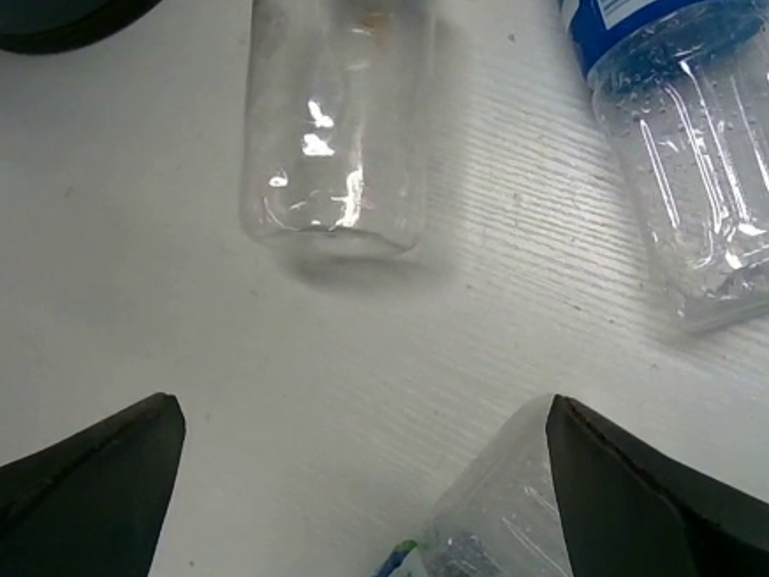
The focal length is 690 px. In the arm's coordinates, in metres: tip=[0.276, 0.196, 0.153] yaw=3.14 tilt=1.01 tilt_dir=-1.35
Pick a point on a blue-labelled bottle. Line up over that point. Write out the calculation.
Blue-labelled bottle: pixel (747, 211)
Where the gripper would land: (491, 408)
Gap right in the picture ≈ 0.097 m
Gap up in the picture ≈ 0.073 m
Picture right, in the arm's axes = (cos(yaw), sin(yaw)) = (cos(3.14), sin(3.14)) = (-1.000, 0.002)
Picture up, in the arm's axes = (-sin(yaw), cos(yaw)) = (-0.002, -1.000)
Move = gap right × picture right + gap up × picture up = 0.097 × (-1.000, 0.002) + 0.073 × (-0.002, -1.000) = (-0.097, -0.073) m
New position = tip + move = (0.276, 0.196) + (-0.097, -0.073) = (0.179, 0.123) m
Distance to move = √((-0.097)² + (-0.073)²) = 0.121 m
Lined up before moving (within 0.02 m)? 0.121 ≥ 0.02, so no
